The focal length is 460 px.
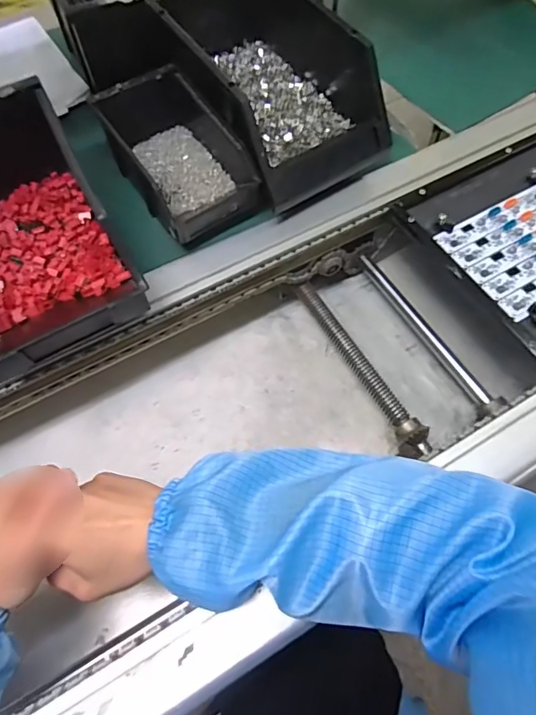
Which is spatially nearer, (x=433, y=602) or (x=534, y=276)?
(x=433, y=602)

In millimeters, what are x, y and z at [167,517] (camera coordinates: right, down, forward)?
(-70, 110, 328)

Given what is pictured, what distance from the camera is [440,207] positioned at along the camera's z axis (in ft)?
1.648

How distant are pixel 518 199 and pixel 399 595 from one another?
0.429 meters

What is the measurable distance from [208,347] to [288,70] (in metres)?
0.353

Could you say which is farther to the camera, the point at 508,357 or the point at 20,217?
the point at 508,357

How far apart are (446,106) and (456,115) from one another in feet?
0.066

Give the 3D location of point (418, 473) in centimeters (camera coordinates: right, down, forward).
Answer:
(9.6, 7.3, 30.4)

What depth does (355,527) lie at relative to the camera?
28.8cm

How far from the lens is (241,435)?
50.8cm

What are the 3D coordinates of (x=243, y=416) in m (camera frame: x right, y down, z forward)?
(-0.028, 0.064, 0.516)

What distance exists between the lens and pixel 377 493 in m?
0.294

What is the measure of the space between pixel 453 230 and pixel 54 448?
1.604 ft

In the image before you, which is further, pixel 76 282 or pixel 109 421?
pixel 109 421

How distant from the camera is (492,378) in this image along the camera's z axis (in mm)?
539

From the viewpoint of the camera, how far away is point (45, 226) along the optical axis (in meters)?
0.472

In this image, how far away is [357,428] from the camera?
0.506 meters

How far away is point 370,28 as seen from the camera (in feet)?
2.092

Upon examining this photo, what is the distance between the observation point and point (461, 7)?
66.8 cm

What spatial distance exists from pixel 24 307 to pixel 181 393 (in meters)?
0.184

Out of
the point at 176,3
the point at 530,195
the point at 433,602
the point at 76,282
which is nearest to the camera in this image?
the point at 433,602

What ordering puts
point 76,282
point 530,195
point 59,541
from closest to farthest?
point 59,541, point 76,282, point 530,195

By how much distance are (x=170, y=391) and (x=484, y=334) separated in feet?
1.211
